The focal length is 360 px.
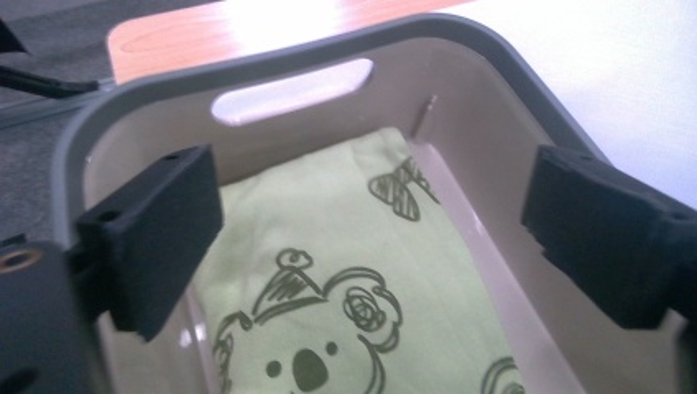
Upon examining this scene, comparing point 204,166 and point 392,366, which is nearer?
point 204,166

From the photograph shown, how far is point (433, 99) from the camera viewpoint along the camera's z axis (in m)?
0.210

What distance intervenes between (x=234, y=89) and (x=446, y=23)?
0.106 metres

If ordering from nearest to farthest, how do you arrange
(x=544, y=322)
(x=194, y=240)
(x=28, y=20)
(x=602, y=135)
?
(x=194, y=240) < (x=544, y=322) < (x=602, y=135) < (x=28, y=20)

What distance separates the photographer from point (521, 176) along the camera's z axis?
0.582 ft

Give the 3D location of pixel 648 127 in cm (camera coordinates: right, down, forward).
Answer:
(22.9, -5.4, 27.1)

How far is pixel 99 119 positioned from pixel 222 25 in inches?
8.57

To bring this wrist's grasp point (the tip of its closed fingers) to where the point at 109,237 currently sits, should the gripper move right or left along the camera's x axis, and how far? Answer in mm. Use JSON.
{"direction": "left", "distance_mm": 45}

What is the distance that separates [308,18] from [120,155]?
0.773ft

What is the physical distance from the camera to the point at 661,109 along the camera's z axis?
28.1 centimetres

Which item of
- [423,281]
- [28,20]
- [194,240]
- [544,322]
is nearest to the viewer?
[194,240]

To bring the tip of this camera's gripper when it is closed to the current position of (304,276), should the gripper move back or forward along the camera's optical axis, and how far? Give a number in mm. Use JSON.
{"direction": "forward", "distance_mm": 49}

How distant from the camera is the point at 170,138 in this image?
166 mm

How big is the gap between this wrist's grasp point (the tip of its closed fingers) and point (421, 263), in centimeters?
7.8

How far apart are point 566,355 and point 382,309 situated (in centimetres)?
10.8

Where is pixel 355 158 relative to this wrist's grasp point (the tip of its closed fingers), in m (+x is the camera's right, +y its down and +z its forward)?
(-0.001, -0.017, 0.088)

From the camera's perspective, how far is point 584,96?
0.919ft

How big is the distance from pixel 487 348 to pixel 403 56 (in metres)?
0.146

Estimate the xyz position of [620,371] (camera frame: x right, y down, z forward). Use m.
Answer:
(0.121, 0.078, 0.157)

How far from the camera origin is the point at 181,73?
146 mm

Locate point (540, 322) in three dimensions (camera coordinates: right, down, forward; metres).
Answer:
(0.105, 0.069, 0.194)

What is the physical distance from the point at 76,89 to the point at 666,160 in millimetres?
1335

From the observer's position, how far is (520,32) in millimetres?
310

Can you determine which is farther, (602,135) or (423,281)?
(602,135)

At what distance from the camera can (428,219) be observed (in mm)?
183

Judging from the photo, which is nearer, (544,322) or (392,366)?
(392,366)

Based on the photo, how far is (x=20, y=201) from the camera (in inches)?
35.91
